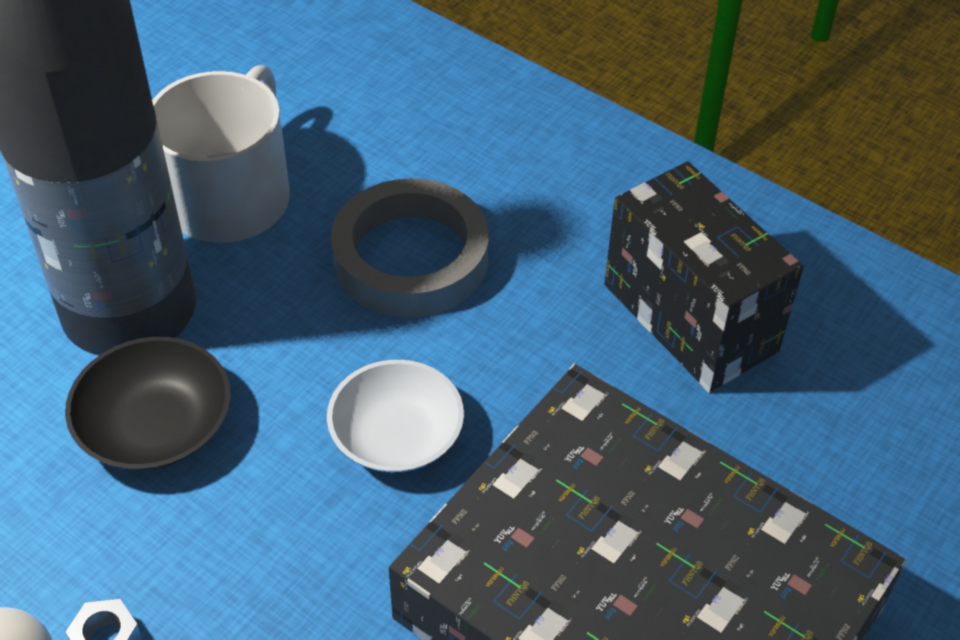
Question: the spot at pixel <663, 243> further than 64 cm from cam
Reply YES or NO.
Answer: YES

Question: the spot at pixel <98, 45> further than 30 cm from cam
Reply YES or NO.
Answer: YES

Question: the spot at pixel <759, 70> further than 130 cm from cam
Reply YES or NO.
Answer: YES

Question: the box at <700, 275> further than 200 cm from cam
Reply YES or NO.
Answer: NO

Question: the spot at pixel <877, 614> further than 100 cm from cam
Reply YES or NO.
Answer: NO

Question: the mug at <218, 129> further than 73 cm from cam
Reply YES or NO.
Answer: YES

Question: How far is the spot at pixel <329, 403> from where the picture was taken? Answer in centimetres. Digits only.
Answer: 83.0

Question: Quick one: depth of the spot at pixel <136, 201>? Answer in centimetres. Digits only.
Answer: 79.1

